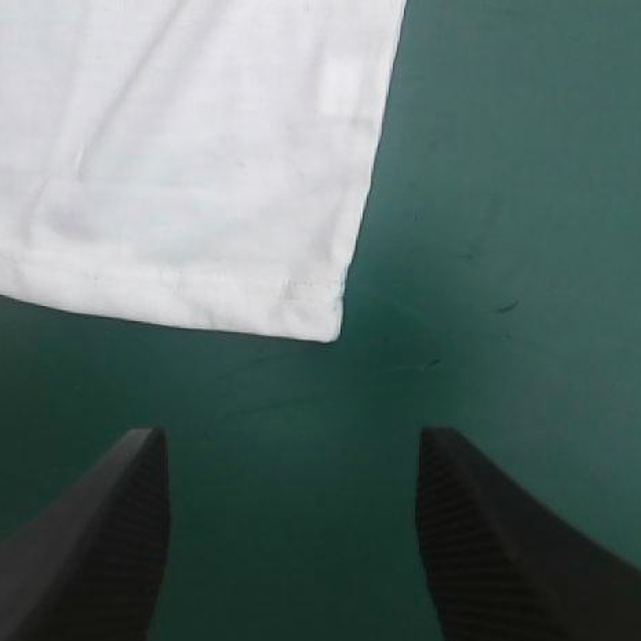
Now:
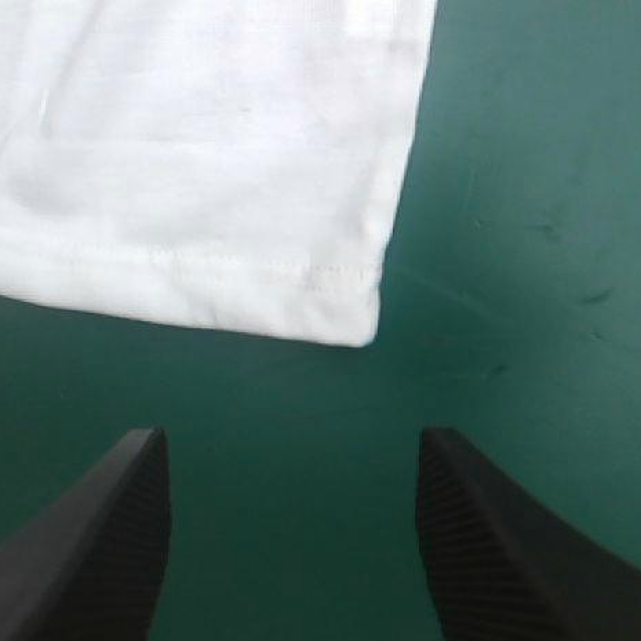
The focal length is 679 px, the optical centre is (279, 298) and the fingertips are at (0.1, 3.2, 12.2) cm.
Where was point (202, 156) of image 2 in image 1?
[206, 197]
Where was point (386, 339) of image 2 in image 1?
[346, 338]
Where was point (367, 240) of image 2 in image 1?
[334, 262]
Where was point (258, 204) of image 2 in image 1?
[249, 235]
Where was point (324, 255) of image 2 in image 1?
[300, 273]
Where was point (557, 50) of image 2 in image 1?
[476, 128]
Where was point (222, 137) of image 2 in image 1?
[222, 184]
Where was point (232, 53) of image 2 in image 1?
[231, 122]
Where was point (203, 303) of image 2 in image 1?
[202, 310]
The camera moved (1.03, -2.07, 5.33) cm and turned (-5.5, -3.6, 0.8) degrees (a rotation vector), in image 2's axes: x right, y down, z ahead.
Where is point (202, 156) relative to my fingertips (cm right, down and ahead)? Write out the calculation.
Same point in image 1: (206, 197)
Lens distortion: small
Without the rotation = (206, 197) rotated by (5.5, 3.6, -0.8) degrees = (246, 131)
Parallax in x = 246 - 202 = 44 px
Pixels from centre = 246 - 279 = -33 px
Depth = (focal length × move right - pixels from centre × move ahead) / parallax = (679 × 1.03 - (-33) × 5.33) / 44 = (699.37 - (-175.89)) / 44 = 875.26 / 44 = 19.9 cm
Right of the camera = (x - centre x) × depth / focal length = (202 - 279) × 19.9 / 679 = -2.3 cm
Down from the camera = (y - centre y) × depth / focal length = (156 - 298) × 19.9 / 679 = -4.2 cm
Offset = (right, down, depth) - fingertips = (-2.3, -4.2, 19.9) - (0.1, 3.2, 12.2) = (-2.4, -7.4, 7.7) cm
Would the fingertips close on that exact spot? no
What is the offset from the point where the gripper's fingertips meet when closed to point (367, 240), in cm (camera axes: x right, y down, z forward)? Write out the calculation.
Same point in image 1: (334, 262)
Lens distortion: small
Without the rotation = (334, 262) rotated by (5.5, 3.6, -0.8) degrees = (377, 195)
Parallax in y = 195 - 240 = -45 px
Pixels from centre = 195 - 298 = -103 px
Depth = (focal length × move down - pixels from centre × move ahead) / parallax = (679 × (-2.07) - (-103) × 5.33) / (-45) = (-1405.53 - (-548.99)) / (-45) = -856.54 / (-45) = 19.0 cm
Right of the camera = (x - centre x) × depth / focal length = (367 - 279) × 19.0 / 679 = 2.5 cm
Down from the camera = (y - centre y) × depth / focal length = (240 - 298) × 19.0 / 679 = -1.6 cm
Offset = (right, down, depth) - fingertips = (2.5, -1.6, 19.0) - (0.1, 3.2, 12.2) = (2.4, -4.8, 6.8) cm
Would the fingertips close on that exact spot? no
